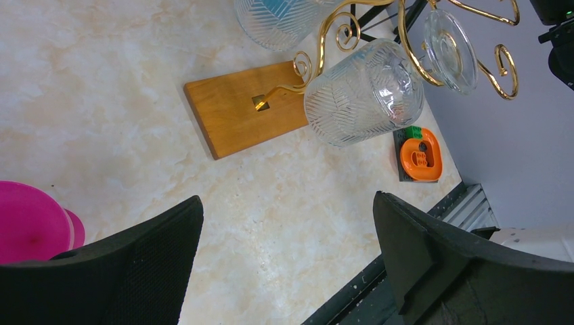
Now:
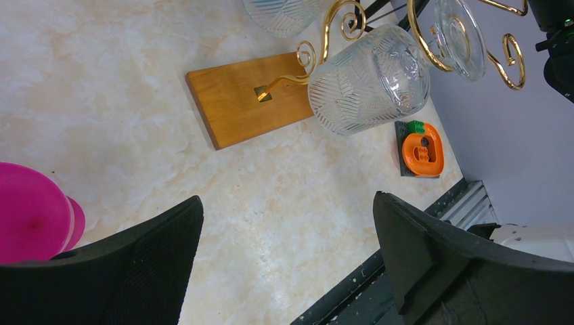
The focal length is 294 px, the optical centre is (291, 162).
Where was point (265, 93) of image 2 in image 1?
[262, 102]
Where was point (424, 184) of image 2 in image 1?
[423, 189]
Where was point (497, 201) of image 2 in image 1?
[496, 204]
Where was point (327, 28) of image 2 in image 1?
[323, 39]
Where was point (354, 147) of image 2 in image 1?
[352, 154]
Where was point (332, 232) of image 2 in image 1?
[332, 239]
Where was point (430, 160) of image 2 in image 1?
[429, 164]
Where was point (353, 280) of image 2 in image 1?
[354, 287]
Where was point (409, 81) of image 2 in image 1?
[403, 94]
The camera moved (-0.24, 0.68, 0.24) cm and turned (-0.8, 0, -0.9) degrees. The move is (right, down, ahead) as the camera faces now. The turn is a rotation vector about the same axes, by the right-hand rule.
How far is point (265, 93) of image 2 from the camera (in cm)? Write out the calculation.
Same point in image 1: (262, 102)
Lens distortion: small
With the camera's turn undone = (262, 102) rotated by (0.8, 0, 0.9) degrees = (263, 97)
Disparity in y = 97 - 93 = 4 px, too small to triangulate
Estimated depth: about 47.2 cm
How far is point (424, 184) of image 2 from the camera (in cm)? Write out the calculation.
Same point in image 1: (423, 189)
Lens distortion: small
With the camera's turn undone = (423, 189) rotated by (0.8, 0, 0.9) degrees = (422, 187)
Disparity in y = 187 - 184 = 3 px, too small to triangulate
Estimated depth: about 68.5 cm
